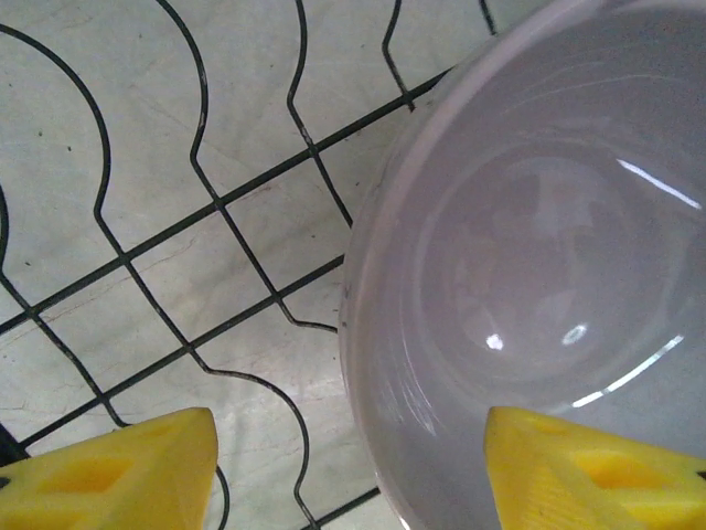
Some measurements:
How far does the hand have to reach forward to get level with the dish rack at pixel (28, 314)? Use a full sentence.
Answer:
Along where the gripper points, the separation between its tips and the dish rack is 69 millimetres.
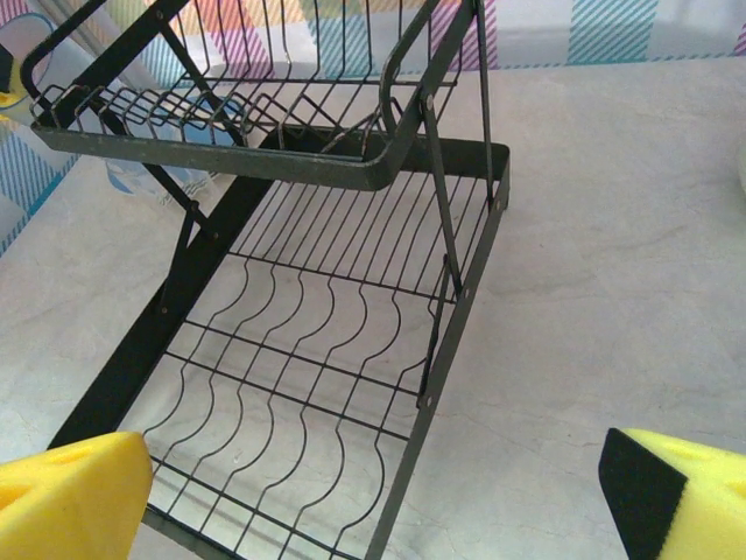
How far does the hand have to reach forward to get level with the dish rack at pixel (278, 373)? Use a full sentence.
Answer:
Along where the gripper points, the separation between its tips and the dish rack is 290 millimetres.
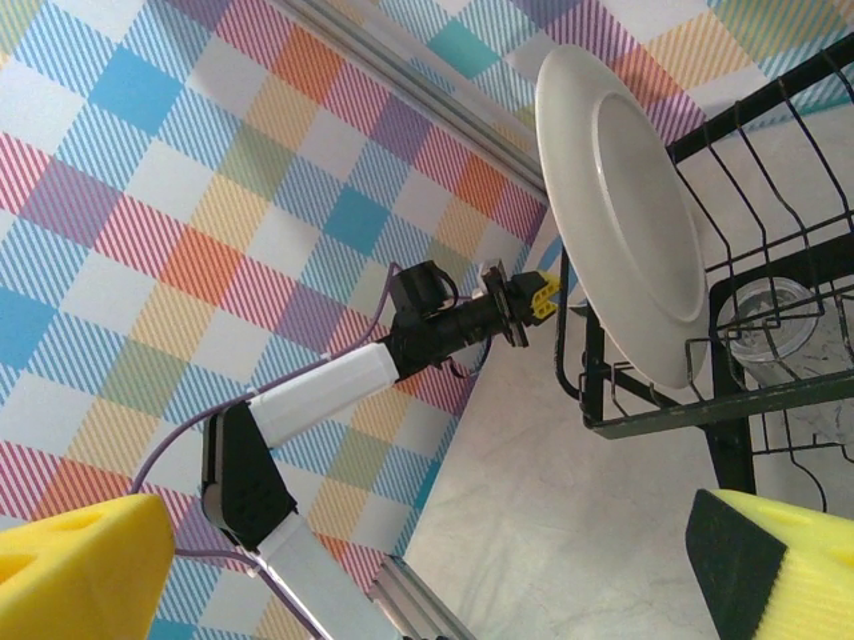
How far does the hand have to reach forward to get level with the outermost white-backed round plate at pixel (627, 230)? Use a full sentence.
Answer:
Along where the gripper points, the separation between its tips and the outermost white-backed round plate is 176 millimetres.
